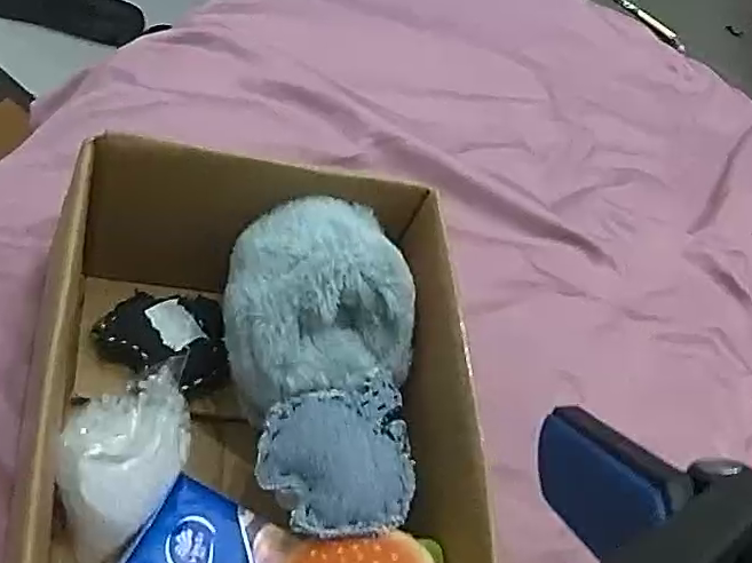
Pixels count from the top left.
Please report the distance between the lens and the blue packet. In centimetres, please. 30.3 centimetres
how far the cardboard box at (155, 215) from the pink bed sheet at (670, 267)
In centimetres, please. 34.5 centimetres
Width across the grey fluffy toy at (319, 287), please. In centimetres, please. 7.2 centimetres
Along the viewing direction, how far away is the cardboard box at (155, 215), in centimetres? 37.7 centimetres
